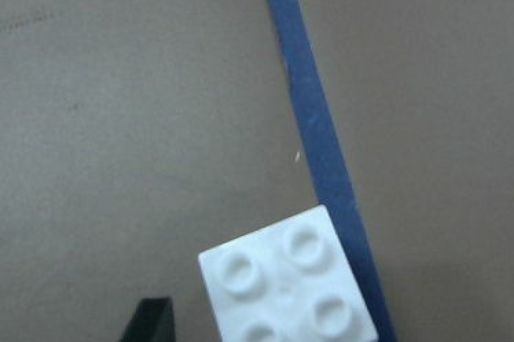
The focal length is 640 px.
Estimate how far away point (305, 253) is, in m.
0.142
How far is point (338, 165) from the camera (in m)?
0.173
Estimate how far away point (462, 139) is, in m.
0.175
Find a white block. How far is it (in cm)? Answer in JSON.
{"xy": [292, 316], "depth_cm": 13.6}
